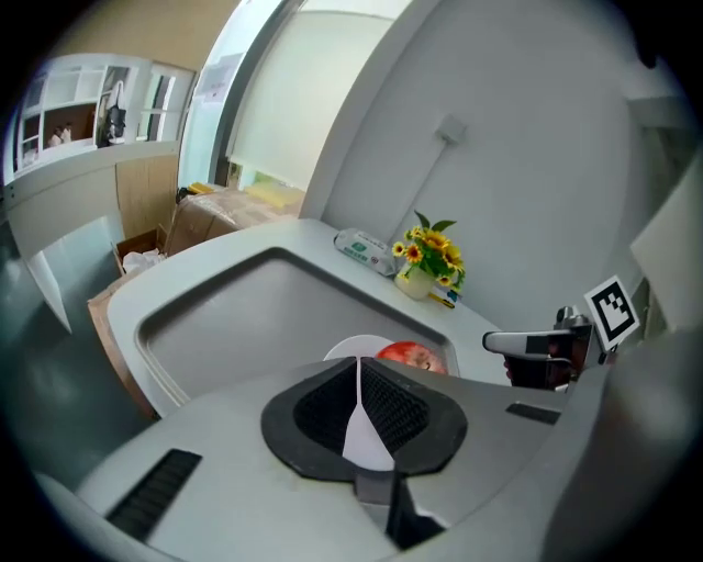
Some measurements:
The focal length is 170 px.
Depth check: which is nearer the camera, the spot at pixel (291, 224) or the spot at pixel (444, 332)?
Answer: spot at pixel (444, 332)
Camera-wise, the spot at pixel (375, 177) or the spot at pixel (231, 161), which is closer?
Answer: spot at pixel (375, 177)
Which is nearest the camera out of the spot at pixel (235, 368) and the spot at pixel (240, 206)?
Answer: spot at pixel (235, 368)
